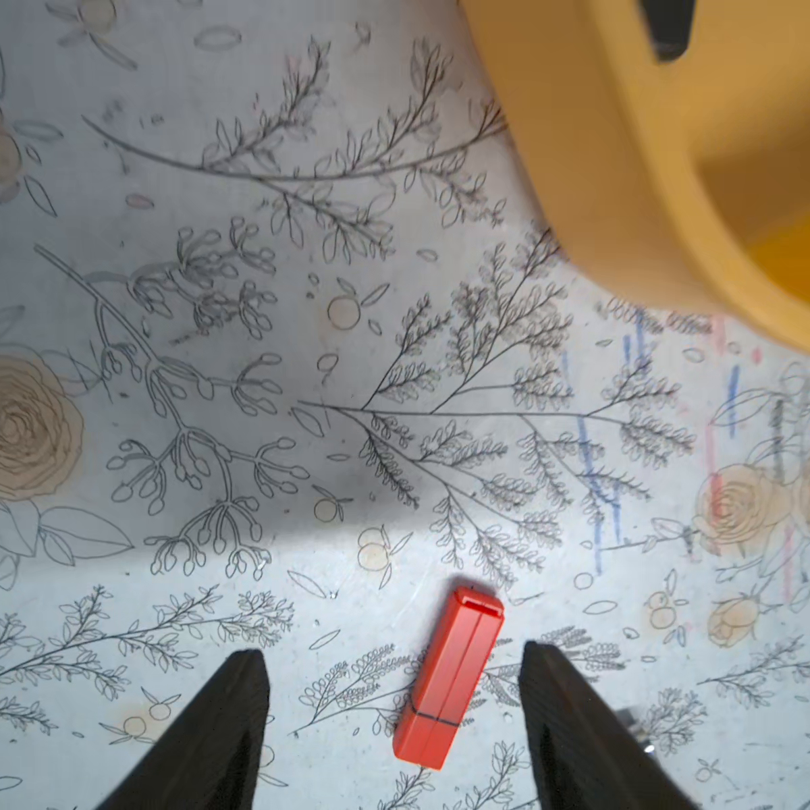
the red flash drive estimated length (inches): 2.3
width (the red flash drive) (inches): 0.7
